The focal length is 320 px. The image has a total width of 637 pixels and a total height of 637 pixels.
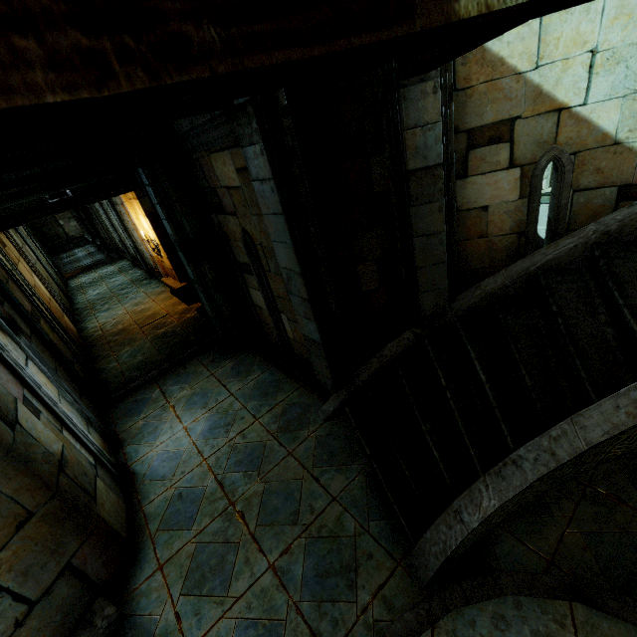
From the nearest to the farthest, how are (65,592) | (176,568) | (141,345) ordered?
(65,592)
(176,568)
(141,345)

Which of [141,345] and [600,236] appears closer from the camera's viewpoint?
[600,236]

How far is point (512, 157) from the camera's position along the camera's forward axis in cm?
342

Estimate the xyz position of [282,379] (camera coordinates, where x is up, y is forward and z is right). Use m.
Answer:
(-1.13, 5.86, -0.67)

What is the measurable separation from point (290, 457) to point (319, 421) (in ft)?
2.25

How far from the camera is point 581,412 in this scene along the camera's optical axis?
2076 millimetres

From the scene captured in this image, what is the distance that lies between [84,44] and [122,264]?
19.8 m

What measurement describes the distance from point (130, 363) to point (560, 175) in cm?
887

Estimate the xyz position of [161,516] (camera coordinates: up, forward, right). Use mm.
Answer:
(-2568, 4141, -2038)

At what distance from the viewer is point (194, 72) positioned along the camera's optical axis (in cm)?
59

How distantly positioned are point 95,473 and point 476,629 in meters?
4.25

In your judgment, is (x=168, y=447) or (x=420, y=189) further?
(x=168, y=447)

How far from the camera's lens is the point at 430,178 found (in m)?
3.31

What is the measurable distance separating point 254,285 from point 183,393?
2.59 metres

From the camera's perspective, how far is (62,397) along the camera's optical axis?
14.8 feet

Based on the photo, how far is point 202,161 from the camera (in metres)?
4.79

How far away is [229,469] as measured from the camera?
14.7ft

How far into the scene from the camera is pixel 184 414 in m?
5.70

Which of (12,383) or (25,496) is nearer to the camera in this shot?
(25,496)

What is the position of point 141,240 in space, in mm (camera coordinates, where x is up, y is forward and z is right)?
(2785, 11352, -6297)

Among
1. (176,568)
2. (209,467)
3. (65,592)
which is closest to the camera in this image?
(65,592)

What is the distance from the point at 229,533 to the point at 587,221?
5.40 metres

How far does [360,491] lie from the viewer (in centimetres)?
379
